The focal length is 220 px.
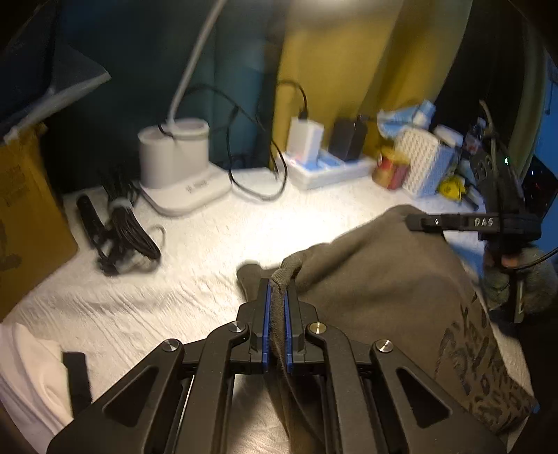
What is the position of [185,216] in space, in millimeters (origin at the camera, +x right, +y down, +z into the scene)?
(-95, -12, 203)

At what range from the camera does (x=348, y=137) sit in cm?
28.7

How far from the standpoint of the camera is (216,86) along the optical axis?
0.199 meters

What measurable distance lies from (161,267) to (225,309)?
0.064 meters

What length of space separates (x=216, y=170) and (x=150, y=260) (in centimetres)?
14.6

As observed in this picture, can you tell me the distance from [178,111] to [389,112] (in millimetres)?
350

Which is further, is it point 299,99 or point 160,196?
point 299,99

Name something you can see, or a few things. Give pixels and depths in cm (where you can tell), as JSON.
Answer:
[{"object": "white cloth", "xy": [174, 279], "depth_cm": 14.7}, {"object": "olive garment", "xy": [377, 279]}]

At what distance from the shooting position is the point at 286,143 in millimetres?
286

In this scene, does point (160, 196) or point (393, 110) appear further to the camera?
point (393, 110)

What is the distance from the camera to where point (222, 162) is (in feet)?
0.929

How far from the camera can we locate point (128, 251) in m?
0.150

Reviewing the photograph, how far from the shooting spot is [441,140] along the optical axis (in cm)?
27.3

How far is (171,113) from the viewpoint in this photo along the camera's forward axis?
0.192m

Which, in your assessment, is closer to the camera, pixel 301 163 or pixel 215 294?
pixel 215 294

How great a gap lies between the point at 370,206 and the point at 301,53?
0.738 ft

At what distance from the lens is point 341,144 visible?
302mm

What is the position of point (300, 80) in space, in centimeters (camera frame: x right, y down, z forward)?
(2.7, -19.0, 22.7)
